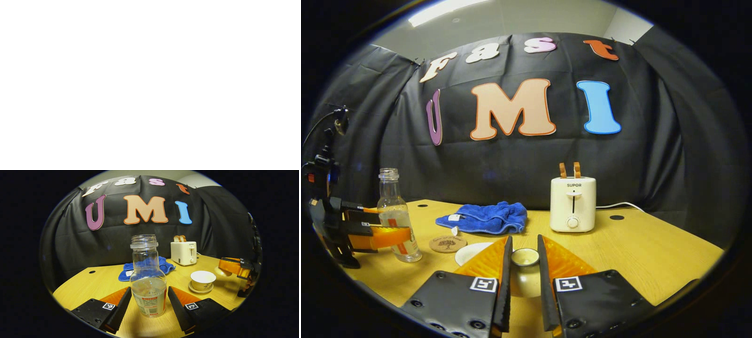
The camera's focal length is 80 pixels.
> how much deeper in the frame is the blue towel at (126, 273) than the teacup at (203, 280)
Answer in a sentence.
Relative to the camera, the blue towel at (126, 273) is deeper than the teacup at (203, 280) by 212 millimetres.
> what is distance of the table at (98, 282) to the camera
Answer in a sentence.
Along the camera's viewing axis, the table at (98, 282) is 285 millimetres out.
> What's the z-distance of the white toaster at (183, 252) from the camera? Answer in a sentence.
Relative to the camera, the white toaster at (183, 252) sits at a depth of 419 millimetres.
> Please compute the straight-line distance between pixel (130, 253) and the white toaster at (183, 252). Answer in a sentence.
The Euclidean distance from pixel (130, 253) to the white toaster at (183, 252) measures 369 millimetres.
> Distance of pixel (93, 248) from the lens? Answer in a sentence.
Measured from the camera, pixel (93, 248) is 473 millimetres away.
> Find which of pixel (165, 310) and pixel (126, 258) lies farther from the camera. Answer in a sentence.
Between pixel (165, 310) and pixel (126, 258), the greater distance from the camera belongs to pixel (126, 258).
